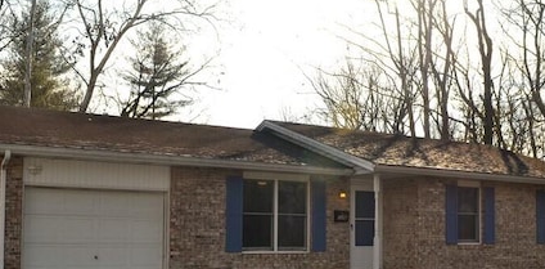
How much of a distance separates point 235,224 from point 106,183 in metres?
2.42

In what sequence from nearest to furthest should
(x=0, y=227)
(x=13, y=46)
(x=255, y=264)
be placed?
(x=0, y=227), (x=255, y=264), (x=13, y=46)

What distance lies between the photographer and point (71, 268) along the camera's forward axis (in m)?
12.8

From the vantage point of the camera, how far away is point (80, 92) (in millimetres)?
31146

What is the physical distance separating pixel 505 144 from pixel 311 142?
17675mm

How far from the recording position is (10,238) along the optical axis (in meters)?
12.1

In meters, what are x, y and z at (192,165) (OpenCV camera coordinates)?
(-1.34, 0.52, 13.50)

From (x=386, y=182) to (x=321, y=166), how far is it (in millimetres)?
1996

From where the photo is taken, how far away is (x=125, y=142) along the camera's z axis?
45.1 feet

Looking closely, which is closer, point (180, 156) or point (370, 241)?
point (180, 156)

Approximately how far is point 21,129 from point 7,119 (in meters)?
0.79

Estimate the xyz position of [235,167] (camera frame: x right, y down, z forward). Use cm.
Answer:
(-63, 58, 1394)

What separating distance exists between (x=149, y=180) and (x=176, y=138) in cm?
186

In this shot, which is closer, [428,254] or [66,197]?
[66,197]

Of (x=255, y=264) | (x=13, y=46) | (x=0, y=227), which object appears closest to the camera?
(x=0, y=227)

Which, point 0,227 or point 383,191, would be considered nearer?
point 0,227

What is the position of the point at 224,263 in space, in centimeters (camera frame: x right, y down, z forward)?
(-83, 221, 1390)

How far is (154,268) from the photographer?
1345 centimetres

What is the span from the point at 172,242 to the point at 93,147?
2.09 m

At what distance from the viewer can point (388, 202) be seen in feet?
53.2

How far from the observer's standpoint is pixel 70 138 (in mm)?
13193

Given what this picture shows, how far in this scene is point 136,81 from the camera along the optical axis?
105 ft

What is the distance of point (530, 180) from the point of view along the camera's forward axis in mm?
16726
